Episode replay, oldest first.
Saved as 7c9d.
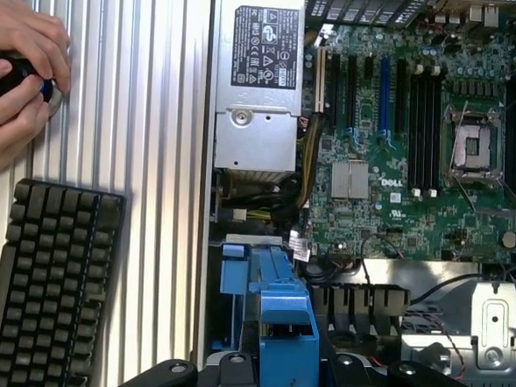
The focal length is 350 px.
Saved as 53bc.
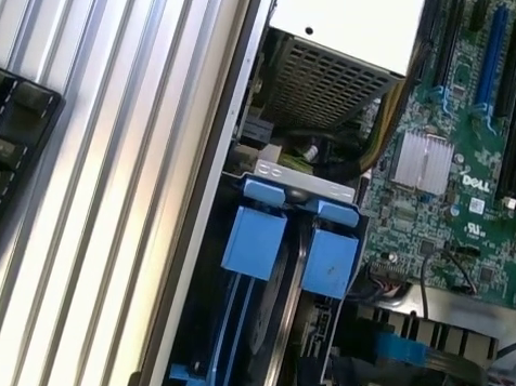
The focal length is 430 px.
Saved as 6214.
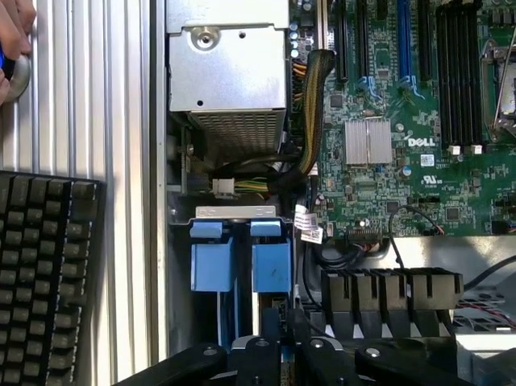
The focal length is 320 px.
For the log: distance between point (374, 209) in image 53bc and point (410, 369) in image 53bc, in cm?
My estimate is 12.5 cm.
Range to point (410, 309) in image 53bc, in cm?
Around 33.5 cm.
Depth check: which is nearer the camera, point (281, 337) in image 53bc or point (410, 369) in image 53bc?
Closer: point (281, 337) in image 53bc
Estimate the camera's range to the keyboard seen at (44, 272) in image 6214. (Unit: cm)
Depth: 29.6 cm.
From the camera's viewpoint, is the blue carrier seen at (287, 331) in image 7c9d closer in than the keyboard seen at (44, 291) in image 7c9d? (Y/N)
Y
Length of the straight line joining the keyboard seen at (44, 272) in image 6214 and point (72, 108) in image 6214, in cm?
~17.4 cm
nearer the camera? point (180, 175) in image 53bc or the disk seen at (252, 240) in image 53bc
The disk seen at (252, 240) in image 53bc, by the look of it.
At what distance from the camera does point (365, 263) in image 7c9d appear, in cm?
Roughly 42.1 cm.
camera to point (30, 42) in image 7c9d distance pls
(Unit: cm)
I'd say 35.2 cm.
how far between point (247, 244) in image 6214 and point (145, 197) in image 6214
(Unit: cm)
They're about 18.5 cm apart.
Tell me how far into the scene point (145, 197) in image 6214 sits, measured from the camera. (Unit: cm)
Maybe 33.8 cm.
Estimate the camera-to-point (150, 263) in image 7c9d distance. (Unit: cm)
It's about 42.1 cm away.
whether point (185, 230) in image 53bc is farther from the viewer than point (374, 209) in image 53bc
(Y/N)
N
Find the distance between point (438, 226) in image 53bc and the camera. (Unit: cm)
Approximately 32.8 cm.
